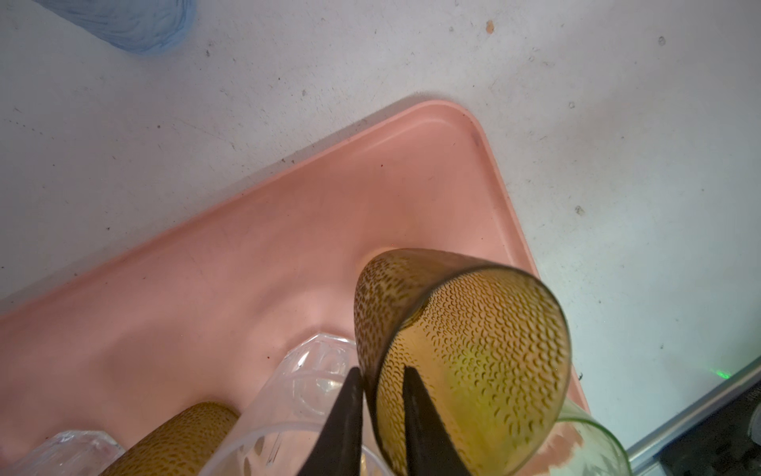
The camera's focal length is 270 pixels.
**Question:** If a grasp were aimed at the exact centre of this view, on which side of the gripper would the tall blue-grey tumbler be, right or left?
A. left B. right
**Answer:** A

**Question:** If only the tall blue-grey tumbler can be moved, which way, right or left, should it go in the camera image to line up with the gripper?
A. left B. right
**Answer:** B

